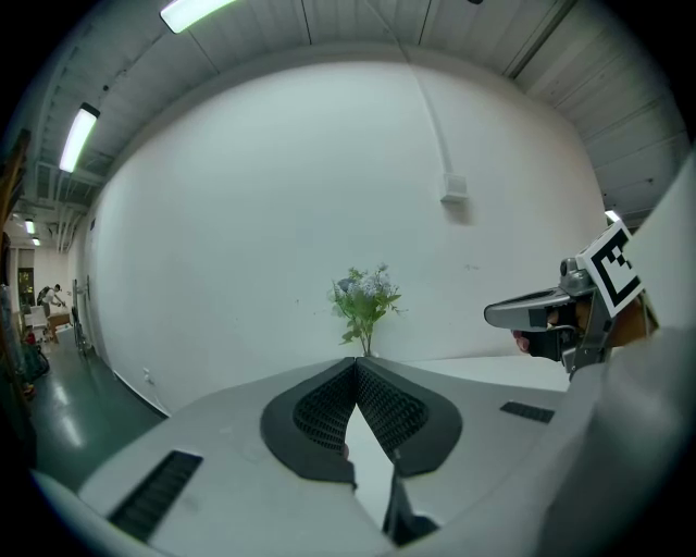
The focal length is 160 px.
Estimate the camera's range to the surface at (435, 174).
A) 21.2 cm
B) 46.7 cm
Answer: B) 46.7 cm
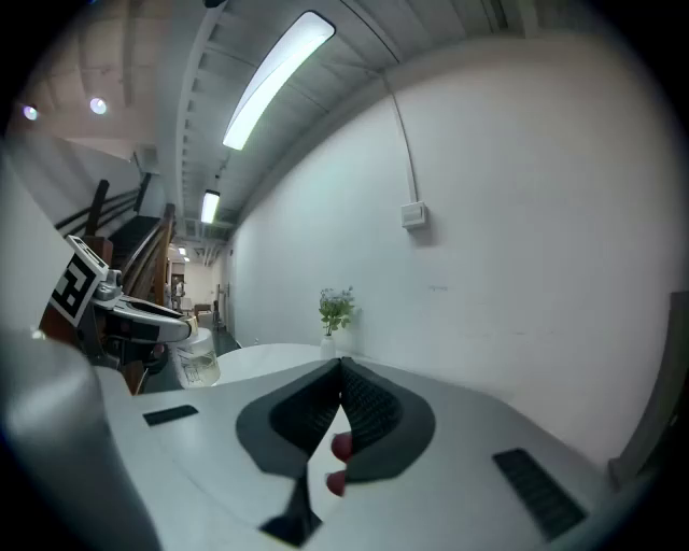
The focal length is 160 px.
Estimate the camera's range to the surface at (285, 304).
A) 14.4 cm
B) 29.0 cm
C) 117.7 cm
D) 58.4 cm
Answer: C) 117.7 cm
